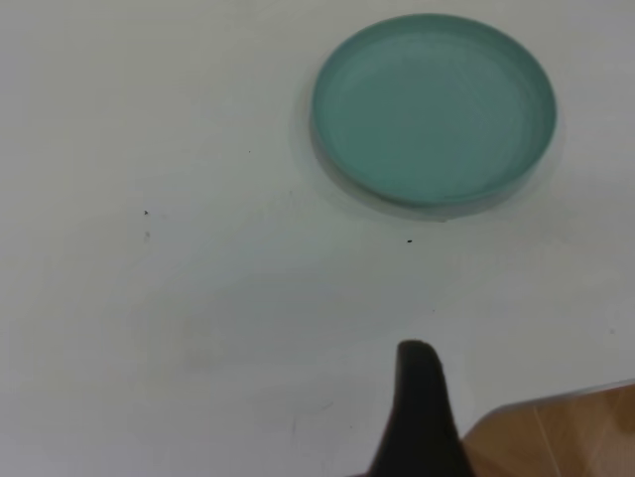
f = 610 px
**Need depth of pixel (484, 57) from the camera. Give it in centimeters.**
~55.3 centimeters

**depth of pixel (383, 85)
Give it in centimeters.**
~54.4 centimeters

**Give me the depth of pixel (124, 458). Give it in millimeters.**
~410 millimeters

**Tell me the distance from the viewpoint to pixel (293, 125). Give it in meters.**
~0.531 meters

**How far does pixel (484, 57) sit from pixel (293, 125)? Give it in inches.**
~7.3 inches

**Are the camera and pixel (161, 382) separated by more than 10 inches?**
Yes

